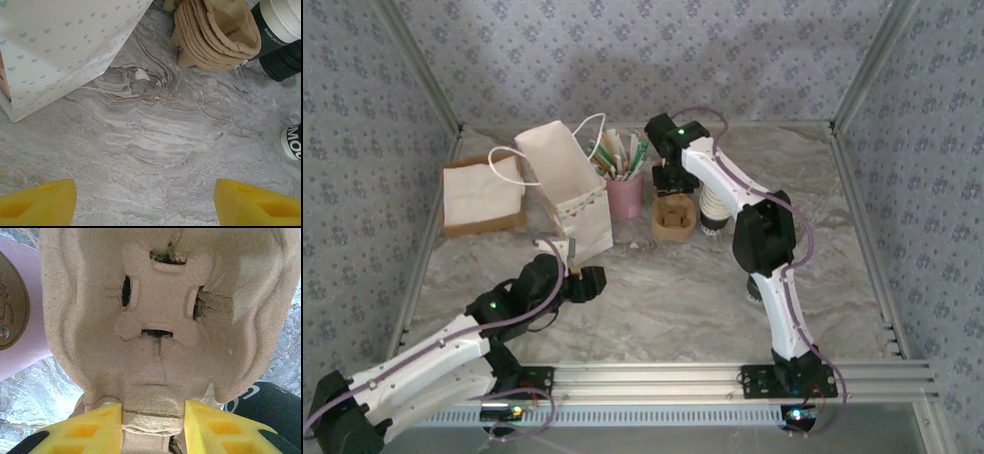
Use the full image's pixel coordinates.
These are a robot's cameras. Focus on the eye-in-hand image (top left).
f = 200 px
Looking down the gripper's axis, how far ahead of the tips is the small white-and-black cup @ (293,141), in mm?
About 232 mm.
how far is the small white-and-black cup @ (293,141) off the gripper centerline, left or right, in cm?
Right: 26.4 cm.
